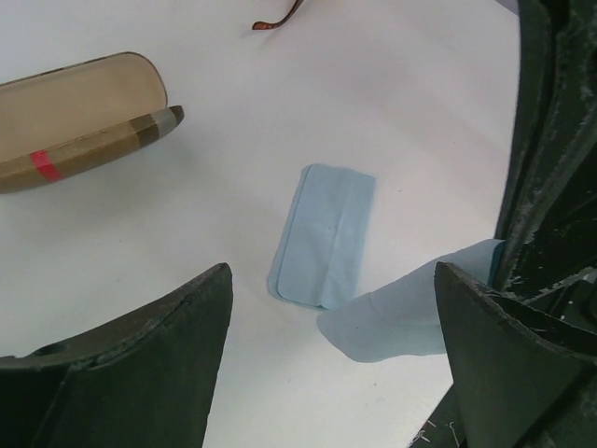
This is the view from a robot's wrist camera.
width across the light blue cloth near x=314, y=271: 0.069 m
